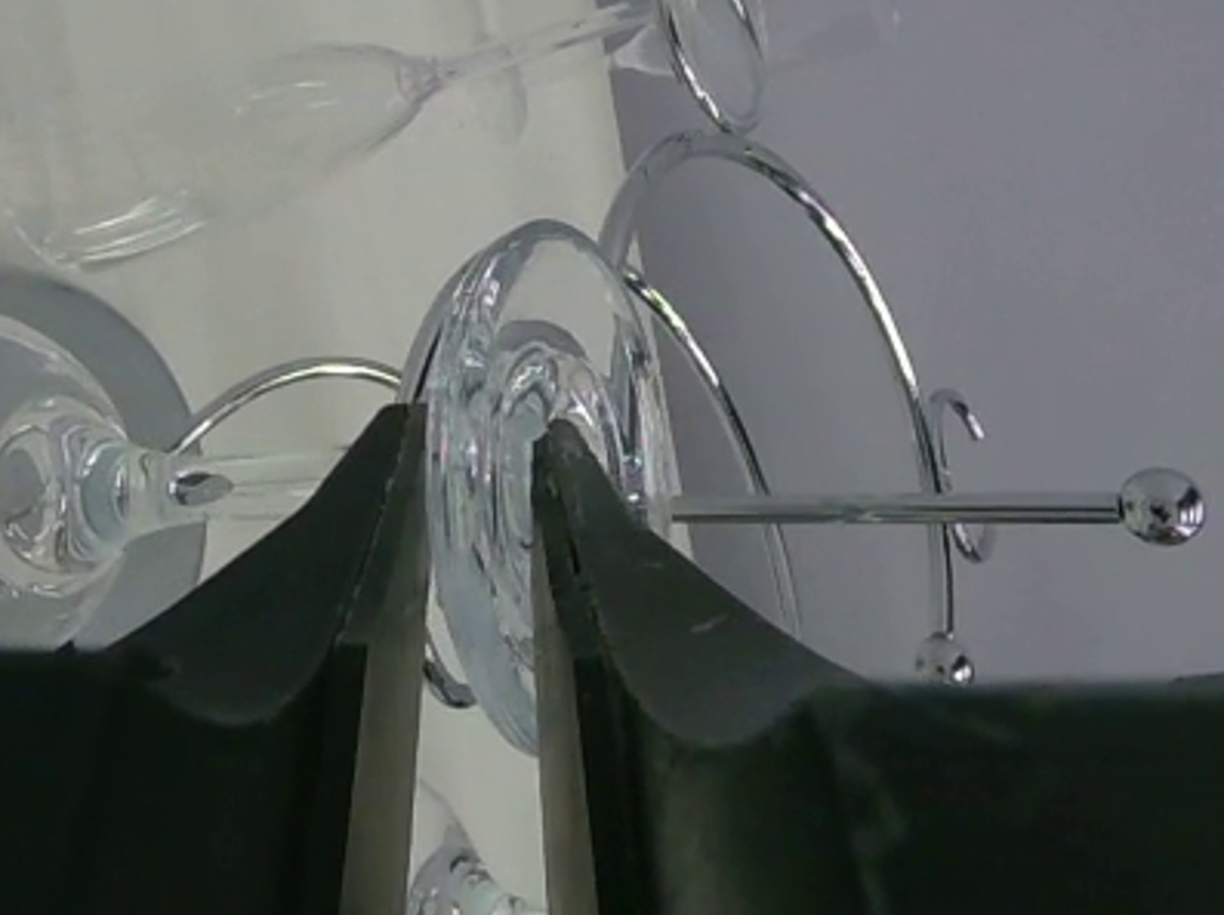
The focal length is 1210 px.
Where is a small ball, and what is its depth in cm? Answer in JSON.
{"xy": [1160, 497], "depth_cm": 20.8}
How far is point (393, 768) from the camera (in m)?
0.093
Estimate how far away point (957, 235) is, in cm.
75.1
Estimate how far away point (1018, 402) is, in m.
0.747
